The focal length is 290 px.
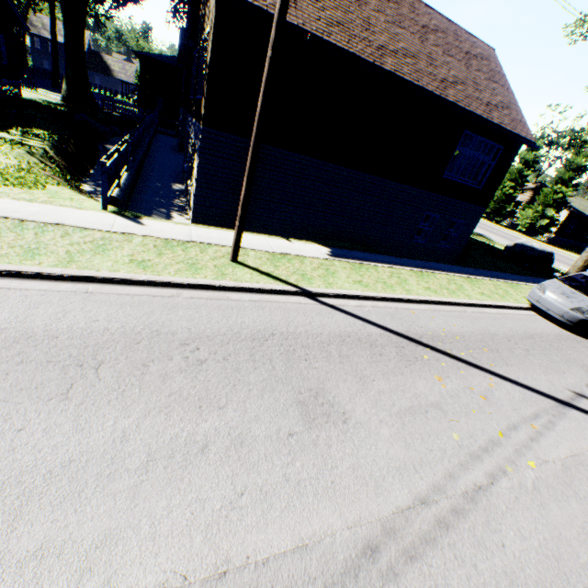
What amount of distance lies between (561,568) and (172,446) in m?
4.18

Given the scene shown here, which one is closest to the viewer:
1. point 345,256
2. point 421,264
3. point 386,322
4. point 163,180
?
point 386,322

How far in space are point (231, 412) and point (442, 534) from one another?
255 cm

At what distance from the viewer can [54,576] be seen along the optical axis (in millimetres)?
2035

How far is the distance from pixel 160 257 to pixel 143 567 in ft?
17.1

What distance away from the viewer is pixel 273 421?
3607mm

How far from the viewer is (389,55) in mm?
11109

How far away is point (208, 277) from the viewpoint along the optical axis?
6031 mm

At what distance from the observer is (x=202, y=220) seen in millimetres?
11547

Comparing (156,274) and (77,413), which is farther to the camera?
(156,274)

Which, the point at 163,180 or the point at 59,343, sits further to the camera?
the point at 163,180

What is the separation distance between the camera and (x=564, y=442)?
475 cm

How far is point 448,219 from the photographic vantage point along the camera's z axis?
15.8 m

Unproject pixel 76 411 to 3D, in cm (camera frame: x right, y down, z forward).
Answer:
(-226, 122, 306)

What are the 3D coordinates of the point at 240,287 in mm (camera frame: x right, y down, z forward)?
(-1116, -143, 6105)

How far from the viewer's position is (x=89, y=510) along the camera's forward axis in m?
2.39

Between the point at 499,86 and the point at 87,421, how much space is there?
21355mm

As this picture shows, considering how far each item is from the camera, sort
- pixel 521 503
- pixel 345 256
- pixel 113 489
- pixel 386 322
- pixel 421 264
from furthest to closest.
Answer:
pixel 421 264 > pixel 345 256 > pixel 386 322 > pixel 521 503 > pixel 113 489

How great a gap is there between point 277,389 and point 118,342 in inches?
89.6

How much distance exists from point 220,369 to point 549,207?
4705cm

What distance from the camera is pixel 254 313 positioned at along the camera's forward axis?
5570 mm

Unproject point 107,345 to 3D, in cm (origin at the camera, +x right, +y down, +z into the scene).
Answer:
(-250, 69, 393)

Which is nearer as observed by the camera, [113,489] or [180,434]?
[113,489]
